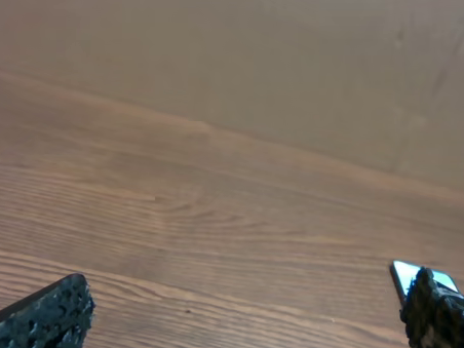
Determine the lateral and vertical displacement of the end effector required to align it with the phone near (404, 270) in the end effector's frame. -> The gripper should go 17.7 cm to the right and 20.0 cm down.
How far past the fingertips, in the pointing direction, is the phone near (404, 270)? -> Looks like 23.0 cm.
